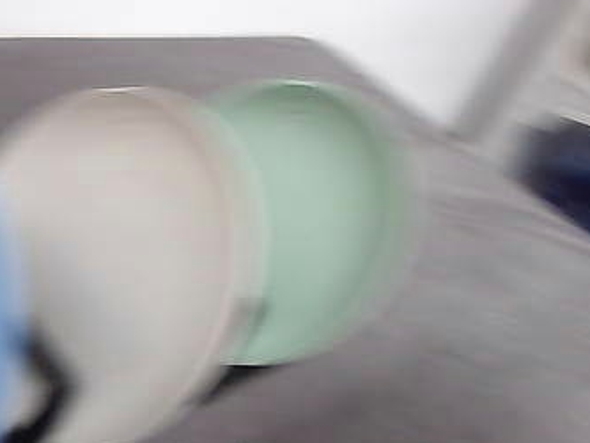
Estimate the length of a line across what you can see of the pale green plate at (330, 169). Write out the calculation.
Physical size ≈ 18.7 cm
Opposite edges: (309, 84), (329, 345)
Apparent size = √((329 − 309)² + (345 − 84)²) = 262 px
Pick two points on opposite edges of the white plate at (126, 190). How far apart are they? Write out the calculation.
Physical size ≈ 19.2 cm
Opposite edges: (101, 91), (166, 422)
Apparent size = √((166 − 101)² + (422 − 91)²) = 337 px
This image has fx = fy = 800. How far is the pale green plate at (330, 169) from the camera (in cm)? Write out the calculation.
Depth = focal length × physical size / apparent size = 800 × 18.7 / 262 = 57.1 cm
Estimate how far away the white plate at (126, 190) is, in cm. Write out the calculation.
Depth = focal length × physical size / apparent size = 800 × 19.2 / 337 = 45.6 cm
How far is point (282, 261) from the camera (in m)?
0.566
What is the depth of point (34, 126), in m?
0.486
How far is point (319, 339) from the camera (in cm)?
52.5
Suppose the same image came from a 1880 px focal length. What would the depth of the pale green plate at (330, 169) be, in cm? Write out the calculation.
Depth = focal length × physical size / apparent size = 1880 × 18.7 / 262 = 134.2 cm
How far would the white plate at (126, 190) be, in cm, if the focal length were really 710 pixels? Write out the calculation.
Depth = focal length × physical size / apparent size = 710 × 19.2 / 337 = 40.5 cm
